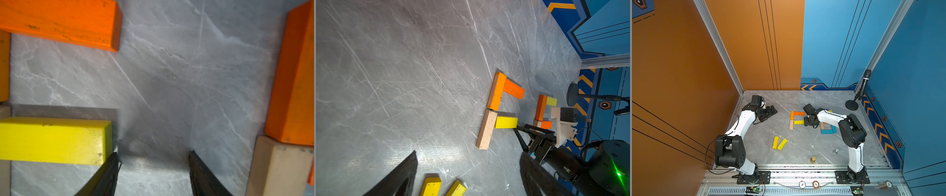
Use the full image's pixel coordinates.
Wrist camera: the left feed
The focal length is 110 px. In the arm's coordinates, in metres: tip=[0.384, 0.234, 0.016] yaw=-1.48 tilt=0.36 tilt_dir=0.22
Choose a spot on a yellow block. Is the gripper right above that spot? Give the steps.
Yellow block: pixel (50, 140)
Spot straight below the gripper: (154, 154)
Gap right in the image ≈ -0.084 m
Gap up in the image ≈ 0.017 m
Image right, in the arm's axes = (cos(yaw), sin(yaw)) = (cos(-1.48), sin(-1.48)) = (0.091, -0.996)
Image up, in the arm's axes = (-sin(yaw), cos(yaw)) = (0.996, 0.091)
Move = gap right * image right + gap up * image up = -0.084 * (0.091, -0.996) + 0.017 * (0.996, 0.091) = (0.009, 0.085) m
Target = tip + move = (0.384, 0.234) + (0.009, 0.085) = (0.393, 0.319) m
Length of the move = sqrt(0.009^2 + 0.085^2) = 0.085 m
Lined up (within 0.02 m)? 0.085 >= 0.02, so no
